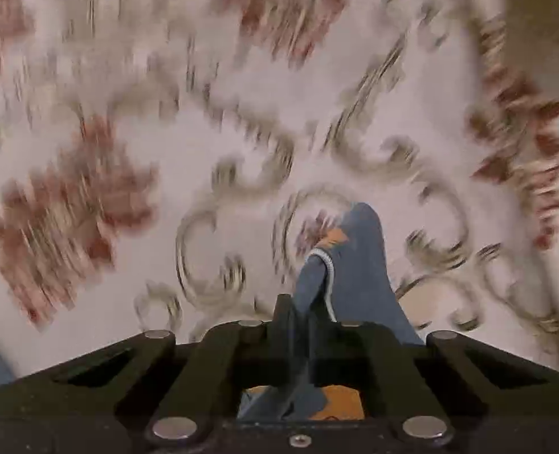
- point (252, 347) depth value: 94 mm
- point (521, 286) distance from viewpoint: 228 mm
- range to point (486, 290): 228 mm
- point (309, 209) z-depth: 288 mm
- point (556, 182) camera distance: 232 mm
